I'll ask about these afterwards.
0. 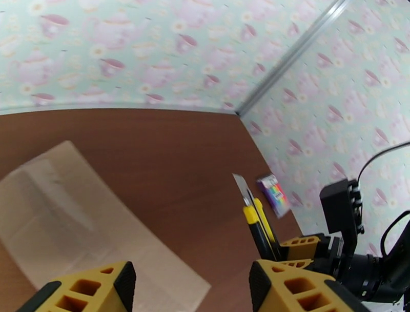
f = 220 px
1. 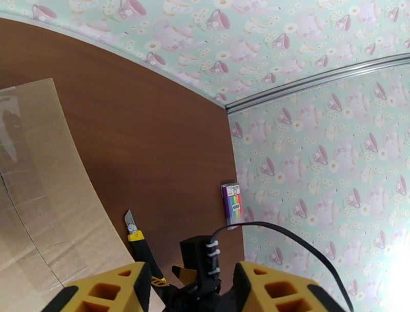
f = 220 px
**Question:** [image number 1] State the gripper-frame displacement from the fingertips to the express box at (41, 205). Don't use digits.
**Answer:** left: one hundred seven millimetres, up: four millimetres and forward: thirty-three millimetres

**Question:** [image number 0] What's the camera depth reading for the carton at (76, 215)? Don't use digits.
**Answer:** one hundred eighty-three millimetres

